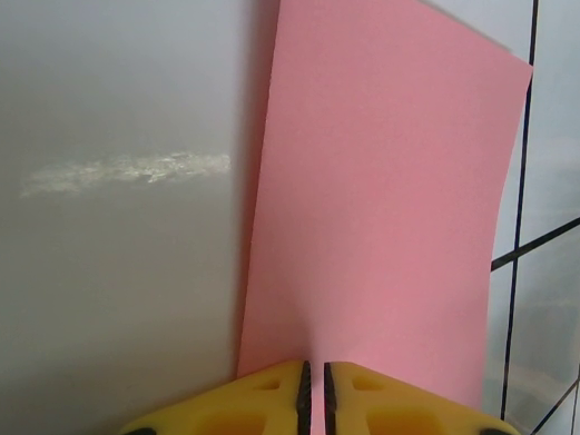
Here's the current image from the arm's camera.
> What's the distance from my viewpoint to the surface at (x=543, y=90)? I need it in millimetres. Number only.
155
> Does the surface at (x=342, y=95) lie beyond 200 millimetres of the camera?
No.
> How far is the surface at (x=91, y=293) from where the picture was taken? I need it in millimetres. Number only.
66
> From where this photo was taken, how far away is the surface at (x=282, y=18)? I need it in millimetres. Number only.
79
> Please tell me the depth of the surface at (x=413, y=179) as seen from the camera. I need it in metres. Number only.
0.112
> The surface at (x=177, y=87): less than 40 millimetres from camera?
No.
